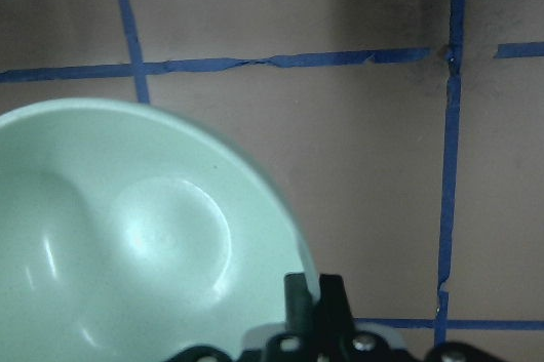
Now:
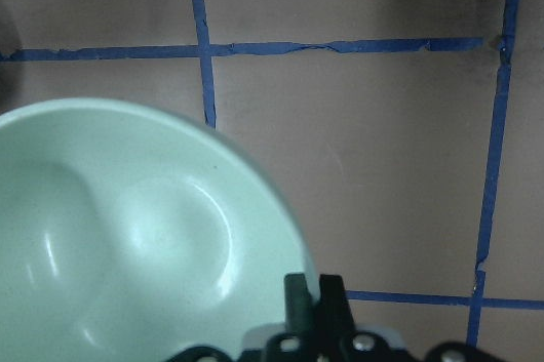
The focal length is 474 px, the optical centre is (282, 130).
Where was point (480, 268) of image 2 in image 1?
[443, 288]
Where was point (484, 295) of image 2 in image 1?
[449, 317]
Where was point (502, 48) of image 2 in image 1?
[450, 58]
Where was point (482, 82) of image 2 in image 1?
[432, 94]
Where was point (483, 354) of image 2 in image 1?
on the gripper
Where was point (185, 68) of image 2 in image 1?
[119, 88]
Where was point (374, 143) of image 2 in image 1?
[323, 161]
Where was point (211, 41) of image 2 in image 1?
[145, 59]
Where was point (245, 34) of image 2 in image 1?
[180, 50]
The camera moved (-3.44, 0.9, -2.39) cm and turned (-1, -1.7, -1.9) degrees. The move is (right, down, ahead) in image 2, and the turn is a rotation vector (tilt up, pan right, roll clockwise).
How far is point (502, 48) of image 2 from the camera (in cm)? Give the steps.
Same point in image 1: (450, 58)
Lens distortion: small
Without the rotation = (450, 58) rotated by (1, 1.7, 1.9) degrees = (469, 55)
Parallax in x = 469 - 502 = -33 px
Pixels from centre = 469 - 282 = 187 px
Depth = (focal length × move right - pixels from centre × move ahead) / parallax = (474 × (-3.44) - 187 × (-2.39)) / (-33) = (-1630.56 - (-446.93)) / (-33) = -1183.63 / (-33) = 35.9 cm
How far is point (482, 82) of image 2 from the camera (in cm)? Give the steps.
Same point in image 1: (432, 94)
Lens distortion: small
Without the rotation = (432, 94) rotated by (1, 1.7, 1.9) degrees = (449, 91)
Parallax in x = 449 - 482 = -33 px
Pixels from centre = 449 - 282 = 167 px
Depth = (focal length × move right - pixels from centre × move ahead) / parallax = (474 × (-3.44) - 167 × (-2.39)) / (-33) = (-1630.56 - (-399.13)) / (-33) = -1231.43 / (-33) = 37.3 cm
